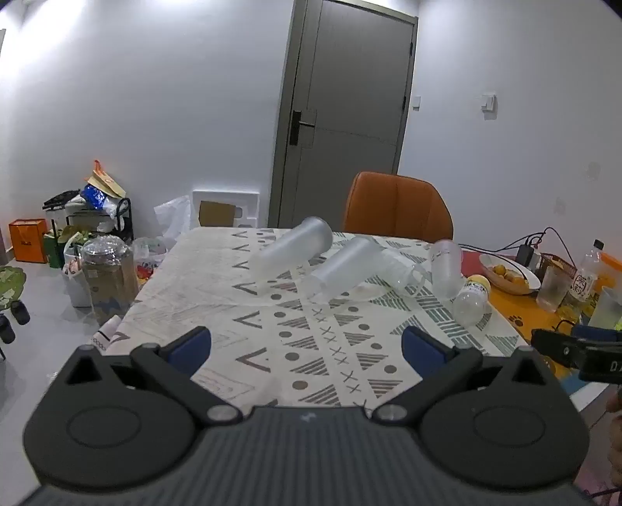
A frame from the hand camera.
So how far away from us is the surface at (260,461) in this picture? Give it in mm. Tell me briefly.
That's 46 mm.
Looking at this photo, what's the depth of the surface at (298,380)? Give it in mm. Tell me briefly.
It's 322 mm away.
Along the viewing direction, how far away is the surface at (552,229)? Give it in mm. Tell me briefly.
Looks like 772 mm.
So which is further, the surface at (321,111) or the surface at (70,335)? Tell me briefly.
The surface at (321,111) is more distant.
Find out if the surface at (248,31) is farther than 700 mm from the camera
Yes.
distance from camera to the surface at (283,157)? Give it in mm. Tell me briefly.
That's 1808 mm.
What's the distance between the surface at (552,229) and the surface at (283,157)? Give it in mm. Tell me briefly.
I get 1584 mm.
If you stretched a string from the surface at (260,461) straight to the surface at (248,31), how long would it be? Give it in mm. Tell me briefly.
I get 2029 mm.
